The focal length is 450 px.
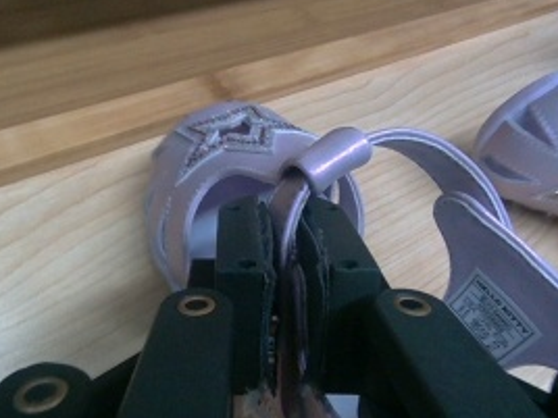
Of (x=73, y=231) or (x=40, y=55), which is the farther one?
(x=40, y=55)

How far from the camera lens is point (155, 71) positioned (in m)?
0.227

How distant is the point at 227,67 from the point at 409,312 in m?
0.199

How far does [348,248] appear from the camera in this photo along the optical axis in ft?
0.287

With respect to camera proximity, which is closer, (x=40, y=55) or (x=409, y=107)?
(x=40, y=55)

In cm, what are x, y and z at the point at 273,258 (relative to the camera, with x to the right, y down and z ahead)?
(-0.1, 1.0, 9.5)

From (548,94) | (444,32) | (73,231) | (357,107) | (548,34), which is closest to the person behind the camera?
(73,231)

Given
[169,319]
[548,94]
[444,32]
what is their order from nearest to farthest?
1. [169,319]
2. [548,94]
3. [444,32]

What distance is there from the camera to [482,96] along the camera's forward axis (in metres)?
0.288

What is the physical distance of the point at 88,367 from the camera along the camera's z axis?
5.63 inches

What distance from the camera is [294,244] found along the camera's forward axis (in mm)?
97

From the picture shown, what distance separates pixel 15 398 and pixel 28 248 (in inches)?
4.85

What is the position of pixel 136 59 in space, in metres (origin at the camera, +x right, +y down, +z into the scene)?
(-0.074, -0.077, 0.229)

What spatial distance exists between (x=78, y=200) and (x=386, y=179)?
143mm

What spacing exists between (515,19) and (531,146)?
197 mm

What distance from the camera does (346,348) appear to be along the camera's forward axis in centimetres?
8.2

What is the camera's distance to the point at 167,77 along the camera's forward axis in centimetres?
22.6

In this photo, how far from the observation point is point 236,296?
80 mm

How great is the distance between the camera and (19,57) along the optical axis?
0.691 feet

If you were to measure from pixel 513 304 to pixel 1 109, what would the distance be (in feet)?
0.693

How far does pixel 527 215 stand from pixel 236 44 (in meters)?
0.176

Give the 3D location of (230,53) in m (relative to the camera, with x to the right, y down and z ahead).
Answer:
(-0.027, -0.086, 0.249)

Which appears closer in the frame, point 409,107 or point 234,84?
point 234,84
